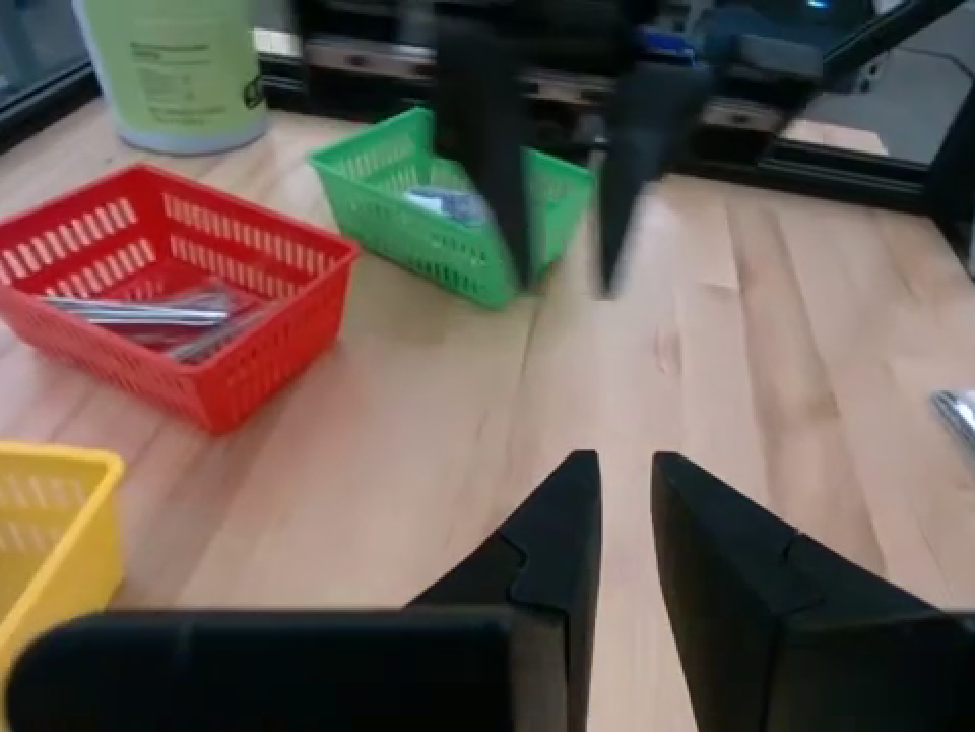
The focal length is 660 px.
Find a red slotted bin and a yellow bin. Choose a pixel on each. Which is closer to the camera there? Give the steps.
Red slotted bin: pixel (145, 234), depth ~ 37.2 cm
Yellow bin: pixel (15, 501), depth ~ 23.3 cm
Comparison: 23.3 < 37.2
Closer: yellow bin
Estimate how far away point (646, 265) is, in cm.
46.4
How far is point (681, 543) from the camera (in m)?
0.085
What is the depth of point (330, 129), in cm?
55.1
